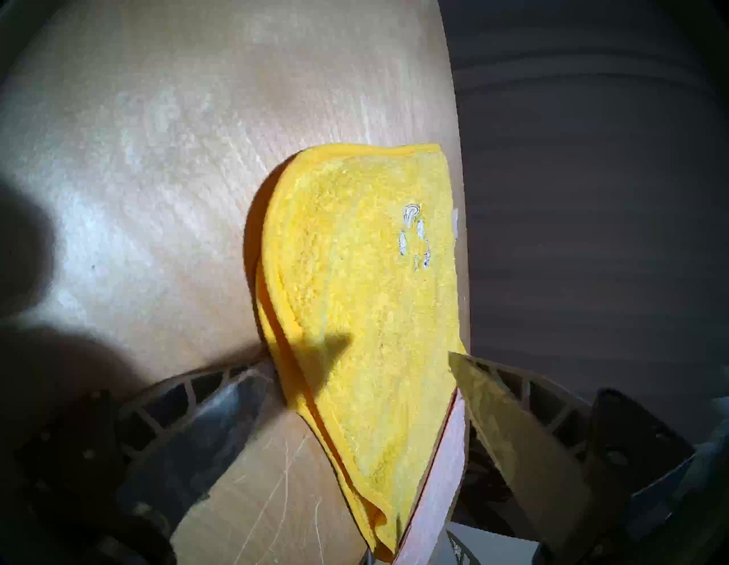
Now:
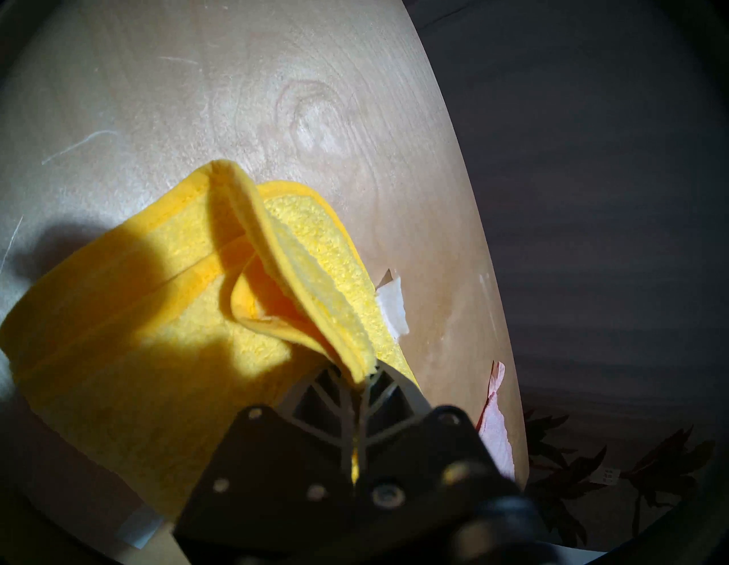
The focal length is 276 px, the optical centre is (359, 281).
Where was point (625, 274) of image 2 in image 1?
[548, 312]
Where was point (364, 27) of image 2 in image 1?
[449, 145]
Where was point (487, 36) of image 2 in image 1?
[478, 118]
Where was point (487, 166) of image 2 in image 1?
hidden
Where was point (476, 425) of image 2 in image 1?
[454, 393]
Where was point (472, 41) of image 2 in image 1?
[466, 119]
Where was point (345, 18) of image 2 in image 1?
[445, 140]
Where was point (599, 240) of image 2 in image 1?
[530, 284]
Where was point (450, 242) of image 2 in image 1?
[459, 271]
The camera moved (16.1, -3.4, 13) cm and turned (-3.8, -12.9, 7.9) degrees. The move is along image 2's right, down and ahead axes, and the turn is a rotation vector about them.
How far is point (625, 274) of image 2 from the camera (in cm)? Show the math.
In image 1: (548, 312)
Lens distortion: too large to triangulate
Depth by eye ≈ 69.3 cm
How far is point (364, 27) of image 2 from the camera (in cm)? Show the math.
In image 1: (449, 145)
Lens distortion: too large to triangulate
Depth by eye ≈ 17.6 cm
